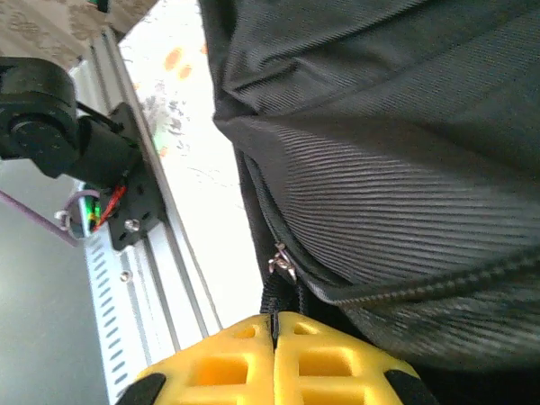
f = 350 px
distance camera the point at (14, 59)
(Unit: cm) 30.0 cm
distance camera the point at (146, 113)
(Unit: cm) 42.9 cm
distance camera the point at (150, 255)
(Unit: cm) 34.0 cm
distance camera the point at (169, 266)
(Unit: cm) 32.2 cm
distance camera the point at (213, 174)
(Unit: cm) 33.3 cm
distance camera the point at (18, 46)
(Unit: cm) 54.5 cm
